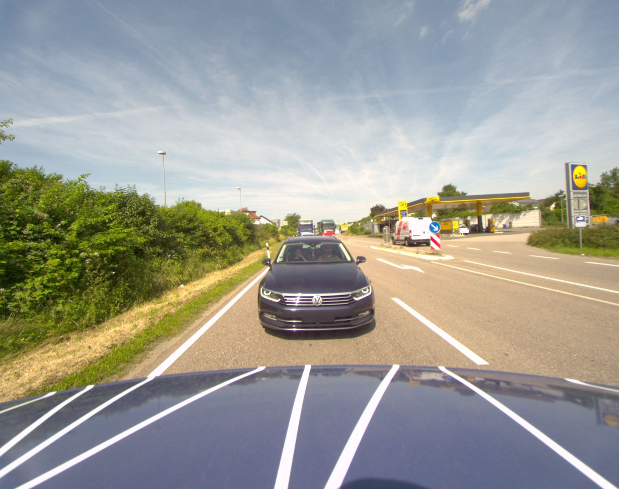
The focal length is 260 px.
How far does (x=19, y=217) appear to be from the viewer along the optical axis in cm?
588

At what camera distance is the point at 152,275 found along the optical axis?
9.99 metres

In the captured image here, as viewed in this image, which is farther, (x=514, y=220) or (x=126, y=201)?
(x=514, y=220)

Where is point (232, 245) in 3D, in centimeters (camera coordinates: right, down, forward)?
(-579, 2, 1960)

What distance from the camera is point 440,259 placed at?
1238 cm

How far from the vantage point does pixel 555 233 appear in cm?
1732

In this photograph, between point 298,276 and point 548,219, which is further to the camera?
point 548,219

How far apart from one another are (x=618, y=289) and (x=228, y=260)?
15761 millimetres

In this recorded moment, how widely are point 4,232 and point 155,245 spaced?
4.73 meters

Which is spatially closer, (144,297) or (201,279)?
(144,297)

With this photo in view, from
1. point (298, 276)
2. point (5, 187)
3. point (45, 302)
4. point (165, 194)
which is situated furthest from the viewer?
point (165, 194)

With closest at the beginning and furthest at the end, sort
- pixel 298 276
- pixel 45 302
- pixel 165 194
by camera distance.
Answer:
pixel 298 276 → pixel 45 302 → pixel 165 194

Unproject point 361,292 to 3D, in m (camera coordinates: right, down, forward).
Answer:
(0.78, 0.71, 3.91)

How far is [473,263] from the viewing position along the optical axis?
1193 centimetres

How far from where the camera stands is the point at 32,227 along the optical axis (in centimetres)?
620

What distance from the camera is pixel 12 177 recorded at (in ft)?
23.9

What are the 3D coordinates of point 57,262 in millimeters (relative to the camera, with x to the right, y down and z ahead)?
(-5959, 427, 6156)

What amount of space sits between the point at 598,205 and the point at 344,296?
82050 millimetres

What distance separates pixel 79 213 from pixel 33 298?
2.91m

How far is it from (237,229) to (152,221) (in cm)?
1049

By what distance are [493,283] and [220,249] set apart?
45.5 ft

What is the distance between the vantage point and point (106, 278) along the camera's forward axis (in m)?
6.94

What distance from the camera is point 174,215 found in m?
13.9
